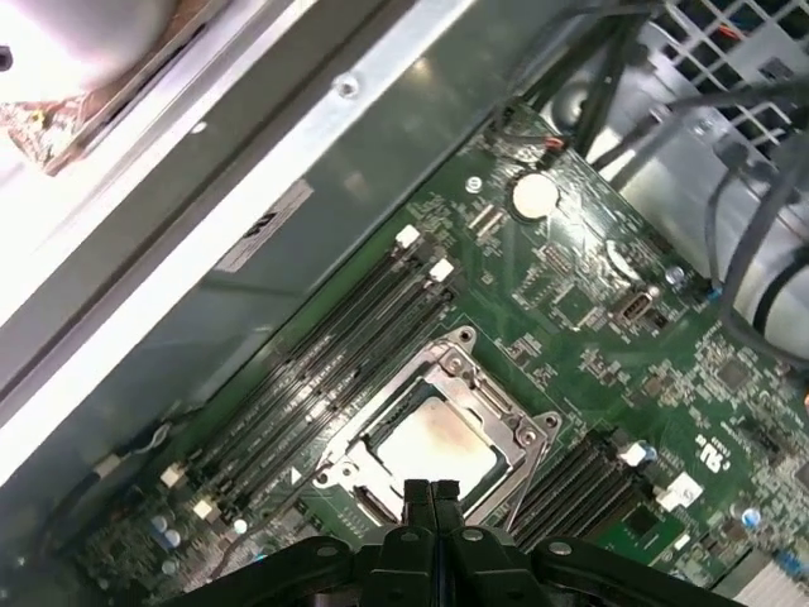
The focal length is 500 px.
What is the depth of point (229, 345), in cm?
19.5
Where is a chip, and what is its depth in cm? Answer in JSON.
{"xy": [735, 376], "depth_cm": 22.8}
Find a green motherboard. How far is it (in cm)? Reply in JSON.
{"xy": [655, 443], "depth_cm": 22.9}
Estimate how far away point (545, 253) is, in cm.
23.0
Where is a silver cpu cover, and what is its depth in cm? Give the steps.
Location: (443, 423)
Edge pixels: (371, 515), (500, 387)
Size in the image = sqrt((500 - 371)^2 + (515 - 387)^2) = 182 px
Physical size ≈ 8.3 cm
Distance = focal length * physical size / size in the image = 500 * 8.3 / 182 = 22.8 cm
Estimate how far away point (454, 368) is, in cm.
22.5
